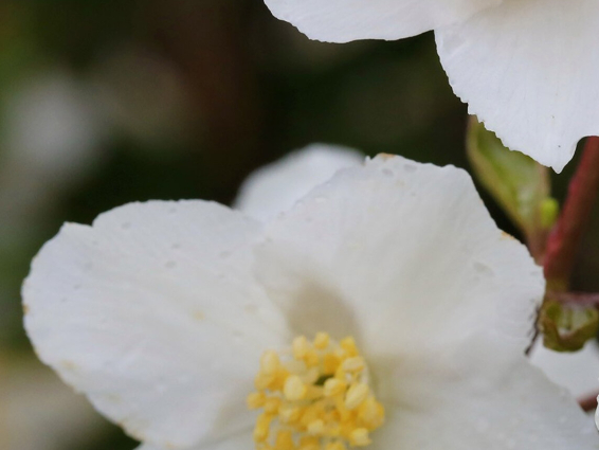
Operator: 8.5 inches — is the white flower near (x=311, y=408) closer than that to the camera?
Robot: yes
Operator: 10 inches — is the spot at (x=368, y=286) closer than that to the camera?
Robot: yes
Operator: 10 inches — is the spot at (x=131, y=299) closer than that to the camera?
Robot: yes
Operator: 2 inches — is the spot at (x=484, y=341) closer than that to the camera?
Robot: no
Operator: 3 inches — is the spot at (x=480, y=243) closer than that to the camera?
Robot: no
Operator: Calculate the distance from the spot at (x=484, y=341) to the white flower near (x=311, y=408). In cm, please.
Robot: approx. 1.1 centimeters
